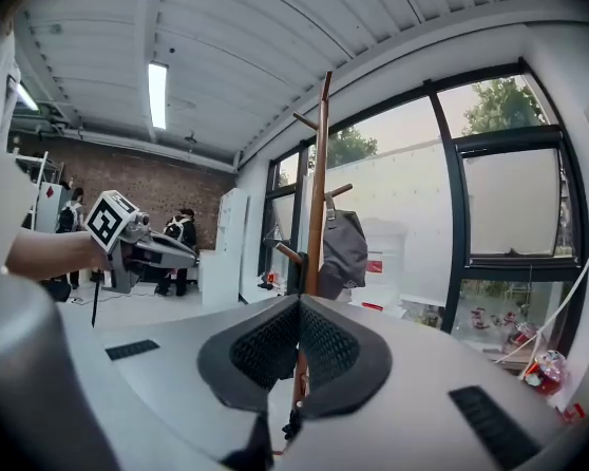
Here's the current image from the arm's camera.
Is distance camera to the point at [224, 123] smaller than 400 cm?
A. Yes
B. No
A

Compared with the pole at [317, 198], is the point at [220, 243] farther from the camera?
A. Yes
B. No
A

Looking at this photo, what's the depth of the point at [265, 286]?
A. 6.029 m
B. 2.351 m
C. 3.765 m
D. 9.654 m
B

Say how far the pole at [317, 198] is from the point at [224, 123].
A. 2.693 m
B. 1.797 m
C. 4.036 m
A

